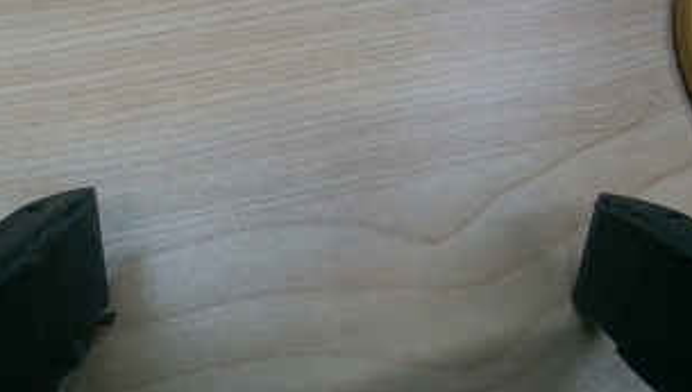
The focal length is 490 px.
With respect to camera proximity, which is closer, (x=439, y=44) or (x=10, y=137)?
(x=10, y=137)

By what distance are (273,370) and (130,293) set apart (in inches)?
1.29

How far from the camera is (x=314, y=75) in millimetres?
123

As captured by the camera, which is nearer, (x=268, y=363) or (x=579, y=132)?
(x=268, y=363)

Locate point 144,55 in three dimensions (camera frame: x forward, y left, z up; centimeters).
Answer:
(11.8, 5.1, 3.5)

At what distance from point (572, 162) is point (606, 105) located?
2.1 cm

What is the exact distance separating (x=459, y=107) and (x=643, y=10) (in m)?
0.067

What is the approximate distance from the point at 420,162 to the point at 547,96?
4.0 cm

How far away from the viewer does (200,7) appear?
0.415 ft

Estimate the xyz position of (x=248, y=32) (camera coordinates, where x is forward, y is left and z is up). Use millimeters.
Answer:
(126, 26, 43)

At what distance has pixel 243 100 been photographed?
0.117m

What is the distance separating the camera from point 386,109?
12.2 cm

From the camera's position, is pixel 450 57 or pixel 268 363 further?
pixel 450 57

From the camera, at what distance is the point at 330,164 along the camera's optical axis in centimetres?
11.4

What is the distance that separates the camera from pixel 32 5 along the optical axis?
12.0 cm

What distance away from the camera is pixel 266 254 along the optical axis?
0.103 m

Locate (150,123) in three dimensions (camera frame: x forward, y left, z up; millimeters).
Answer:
(111, 46, 17)

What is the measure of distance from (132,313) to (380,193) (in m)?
0.059

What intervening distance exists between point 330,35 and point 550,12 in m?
0.063

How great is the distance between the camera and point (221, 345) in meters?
0.094

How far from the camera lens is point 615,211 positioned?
8.0cm
